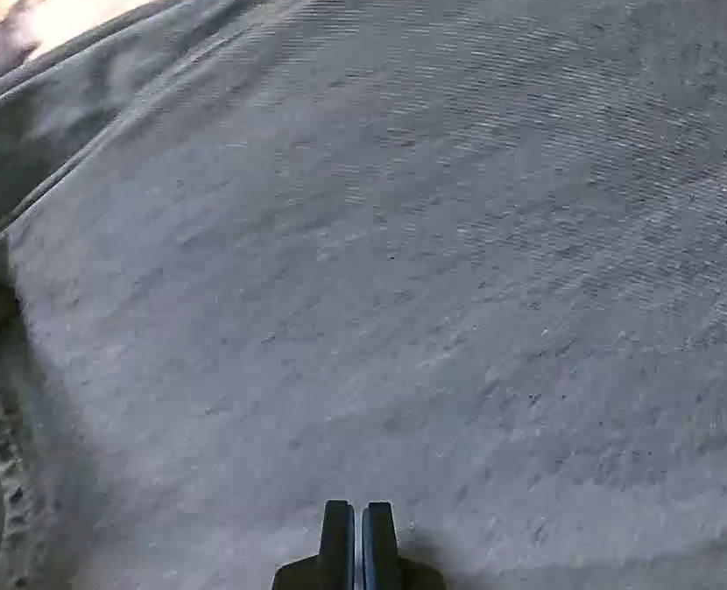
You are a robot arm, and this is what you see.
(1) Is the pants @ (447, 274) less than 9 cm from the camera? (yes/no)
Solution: No
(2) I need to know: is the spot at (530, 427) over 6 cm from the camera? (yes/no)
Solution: Yes
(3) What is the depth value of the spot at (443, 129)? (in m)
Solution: Approximately 0.147 m
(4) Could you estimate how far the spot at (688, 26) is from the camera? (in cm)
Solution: Approximately 12.1 cm
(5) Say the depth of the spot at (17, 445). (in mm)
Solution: Approximately 204 mm
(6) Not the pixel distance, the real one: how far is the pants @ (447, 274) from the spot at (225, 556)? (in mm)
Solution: Approximately 121 mm
